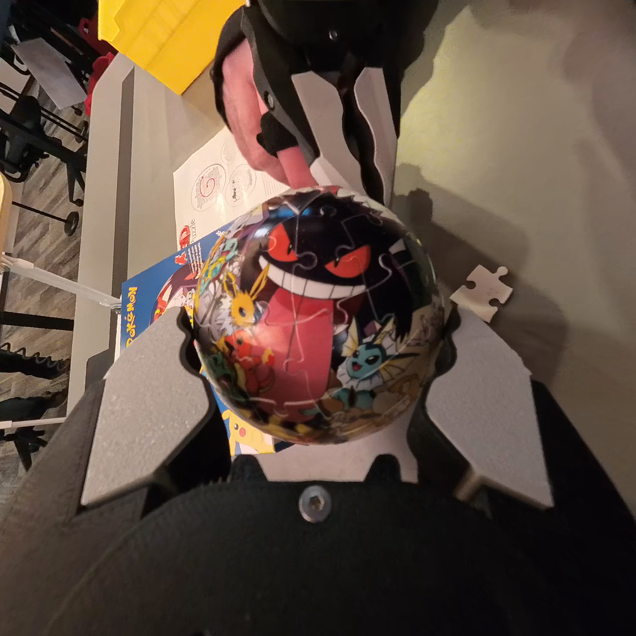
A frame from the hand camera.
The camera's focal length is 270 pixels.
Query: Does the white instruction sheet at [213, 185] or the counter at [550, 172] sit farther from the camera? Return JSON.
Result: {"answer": "white instruction sheet"}
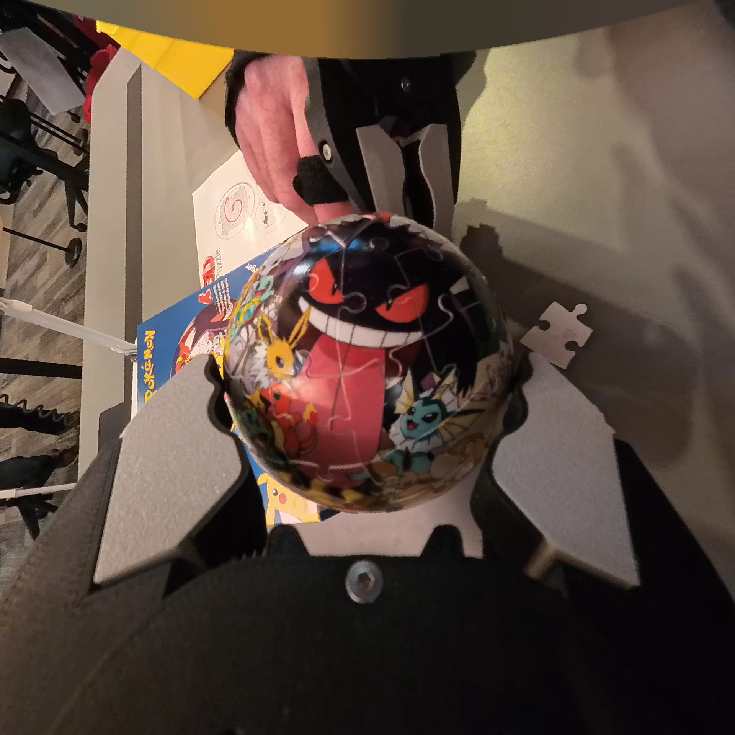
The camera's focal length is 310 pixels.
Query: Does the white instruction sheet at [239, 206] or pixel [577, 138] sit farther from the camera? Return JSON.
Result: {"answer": "white instruction sheet at [239, 206]"}
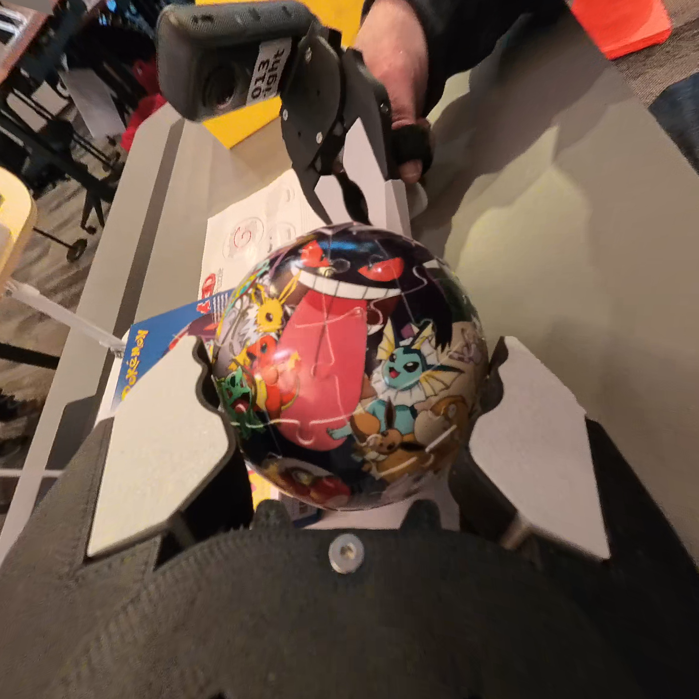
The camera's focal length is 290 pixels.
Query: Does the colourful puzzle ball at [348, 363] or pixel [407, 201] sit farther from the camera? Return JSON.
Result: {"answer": "pixel [407, 201]"}
